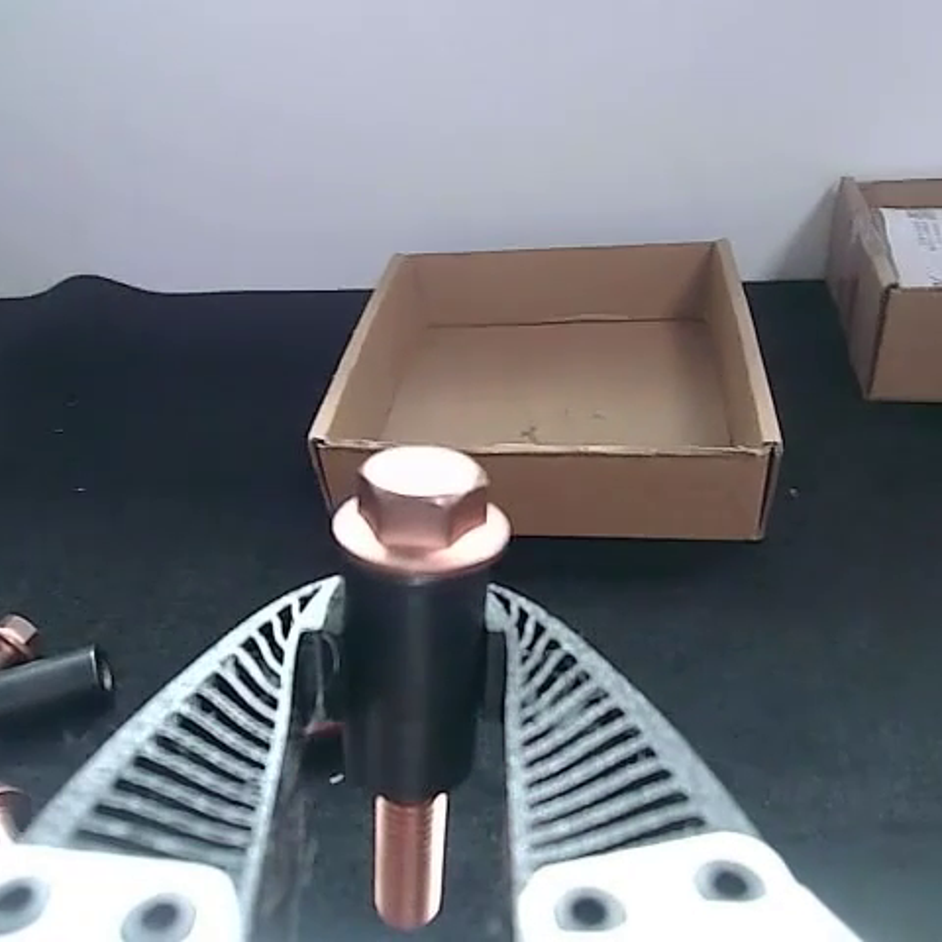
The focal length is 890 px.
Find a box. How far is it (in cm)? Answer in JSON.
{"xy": [599, 373], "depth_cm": 37.6}
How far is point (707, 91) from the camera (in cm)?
38.4
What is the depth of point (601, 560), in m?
0.302
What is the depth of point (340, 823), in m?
0.240
